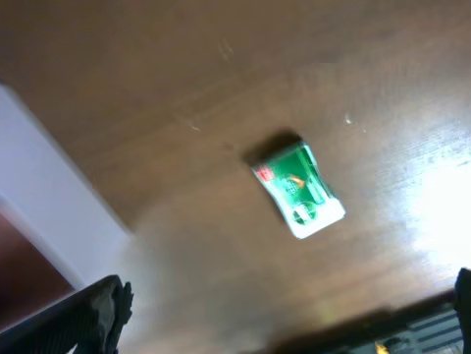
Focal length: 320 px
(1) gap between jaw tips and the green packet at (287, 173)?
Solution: approx 212 mm
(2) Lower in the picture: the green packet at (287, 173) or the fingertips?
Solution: the fingertips
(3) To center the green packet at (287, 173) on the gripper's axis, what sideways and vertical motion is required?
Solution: right 8 mm and down 53 mm
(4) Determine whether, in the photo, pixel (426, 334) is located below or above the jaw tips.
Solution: below
